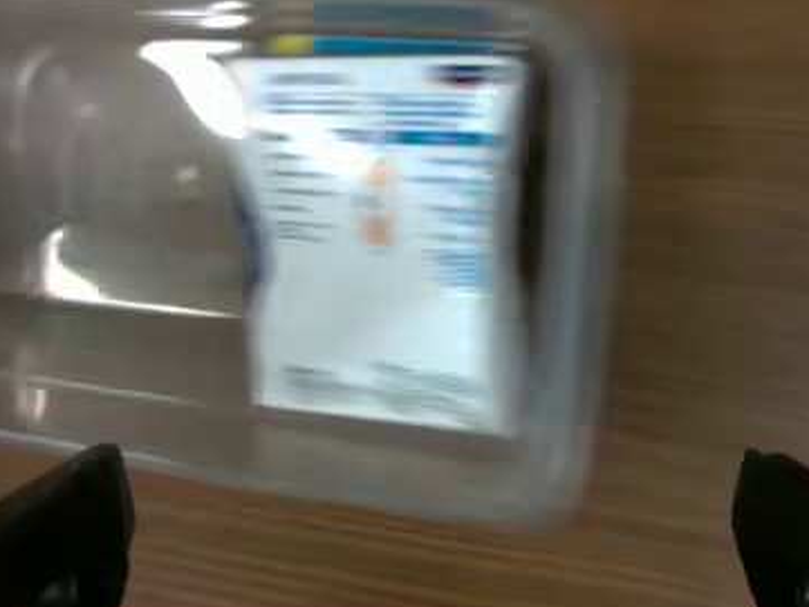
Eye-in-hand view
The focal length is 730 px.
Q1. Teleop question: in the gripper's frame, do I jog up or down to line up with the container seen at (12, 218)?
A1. It's down.

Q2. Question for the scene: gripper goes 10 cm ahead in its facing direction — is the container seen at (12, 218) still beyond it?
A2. yes

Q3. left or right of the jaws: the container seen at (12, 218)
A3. The container seen at (12, 218)? left.

